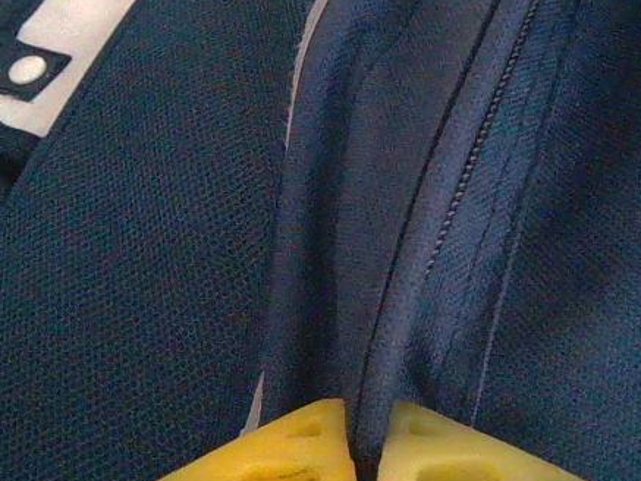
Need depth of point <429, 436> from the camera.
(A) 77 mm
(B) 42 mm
A

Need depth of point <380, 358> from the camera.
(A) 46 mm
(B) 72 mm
B

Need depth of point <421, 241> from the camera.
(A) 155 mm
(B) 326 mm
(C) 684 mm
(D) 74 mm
D

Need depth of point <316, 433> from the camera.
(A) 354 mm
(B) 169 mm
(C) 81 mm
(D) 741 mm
C

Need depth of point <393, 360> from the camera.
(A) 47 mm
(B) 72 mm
B

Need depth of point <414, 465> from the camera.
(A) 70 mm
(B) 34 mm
A

